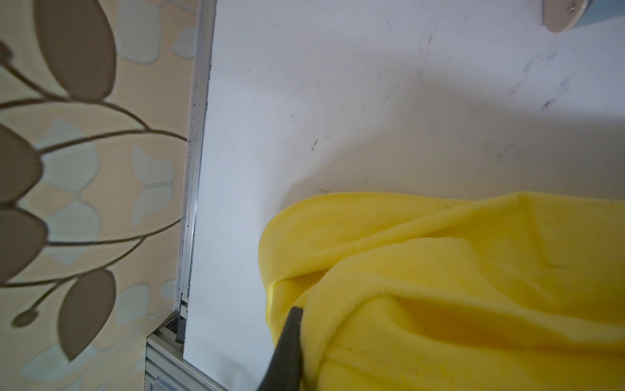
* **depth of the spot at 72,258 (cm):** 24
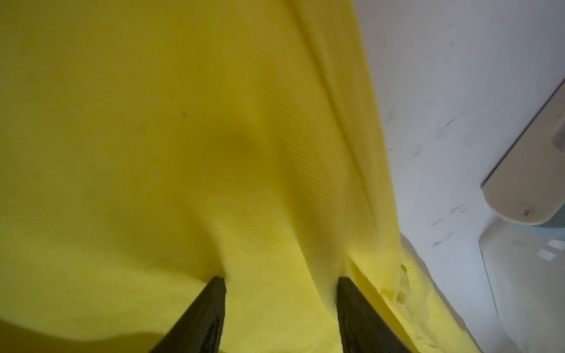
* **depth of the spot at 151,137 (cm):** 7
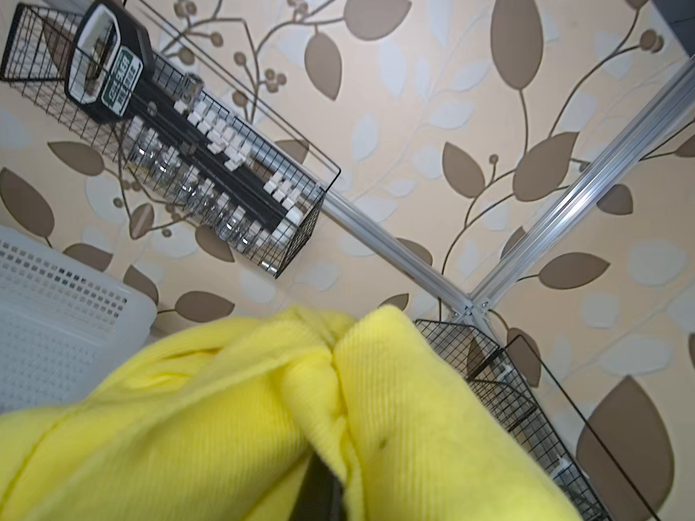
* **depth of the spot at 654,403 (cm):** 35
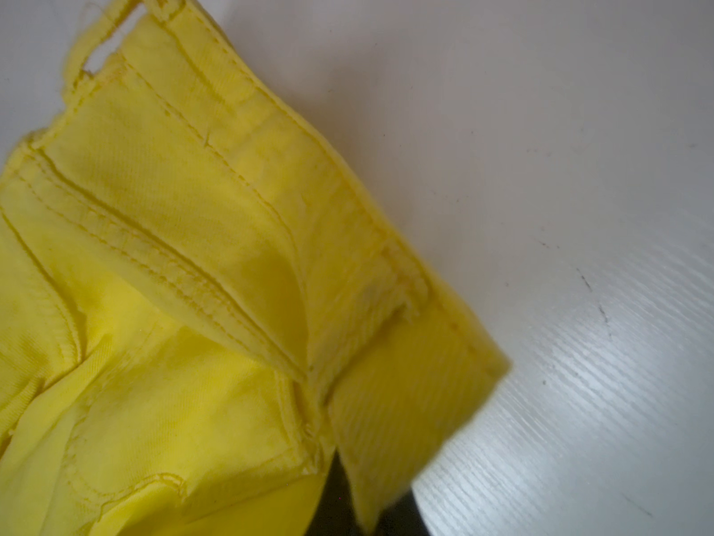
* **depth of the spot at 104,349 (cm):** 18
